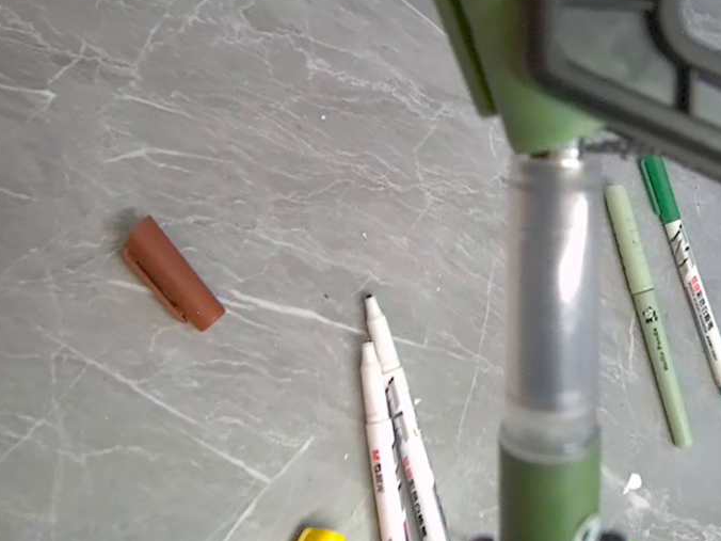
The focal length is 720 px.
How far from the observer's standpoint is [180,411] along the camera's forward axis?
0.935 ft

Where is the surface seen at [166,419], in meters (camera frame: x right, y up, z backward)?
(-0.062, -0.046, -0.282)

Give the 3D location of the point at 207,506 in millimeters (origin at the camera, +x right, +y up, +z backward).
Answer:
(-48, -74, -282)

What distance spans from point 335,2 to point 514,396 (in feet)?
0.962

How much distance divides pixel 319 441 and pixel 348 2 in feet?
0.604

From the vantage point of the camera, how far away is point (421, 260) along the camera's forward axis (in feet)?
1.089

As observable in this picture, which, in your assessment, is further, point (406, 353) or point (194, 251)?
point (406, 353)

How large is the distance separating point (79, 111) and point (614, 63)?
258 mm

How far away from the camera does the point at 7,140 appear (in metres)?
0.279

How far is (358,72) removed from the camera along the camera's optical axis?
0.338 metres

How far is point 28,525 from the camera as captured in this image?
26.4cm

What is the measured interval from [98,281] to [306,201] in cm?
7.9

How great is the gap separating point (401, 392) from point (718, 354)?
202 millimetres

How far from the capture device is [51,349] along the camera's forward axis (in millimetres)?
273

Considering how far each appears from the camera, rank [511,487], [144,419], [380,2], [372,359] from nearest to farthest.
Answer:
[511,487] → [144,419] → [372,359] → [380,2]

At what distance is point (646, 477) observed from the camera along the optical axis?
14.17 inches

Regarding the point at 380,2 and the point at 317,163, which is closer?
the point at 317,163

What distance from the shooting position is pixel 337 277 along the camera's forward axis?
31.6 cm

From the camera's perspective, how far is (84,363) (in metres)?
0.276

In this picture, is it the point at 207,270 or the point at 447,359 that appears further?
the point at 447,359

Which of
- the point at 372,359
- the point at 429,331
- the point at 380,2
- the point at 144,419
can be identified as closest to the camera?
the point at 144,419

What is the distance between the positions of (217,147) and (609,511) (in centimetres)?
23.9

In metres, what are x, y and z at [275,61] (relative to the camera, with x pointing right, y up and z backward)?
(-0.035, 0.086, -0.323)
